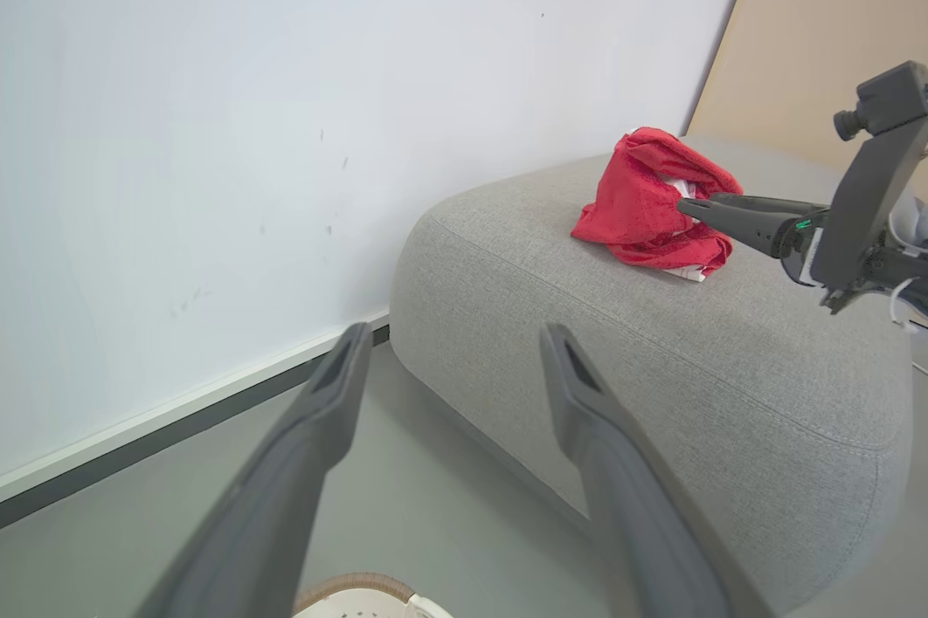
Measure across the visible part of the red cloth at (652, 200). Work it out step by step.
Real size ≈ 13.9 cm
Opposite edges: (603, 175), (729, 241)
Size in pixels = √((729 - 603)² + (241 - 175)²) = 142 px
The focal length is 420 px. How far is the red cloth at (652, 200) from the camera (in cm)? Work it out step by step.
Distance = focal length · real size / size in pixels = 420 · 13.9 / 142 = 41.1 cm
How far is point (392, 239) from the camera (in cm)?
68.0
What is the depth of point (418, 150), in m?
0.624
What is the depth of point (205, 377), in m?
0.564
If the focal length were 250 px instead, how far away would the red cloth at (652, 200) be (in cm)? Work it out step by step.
Distance = focal length · real size / size in pixels = 250 · 13.9 / 142 = 24.5 cm
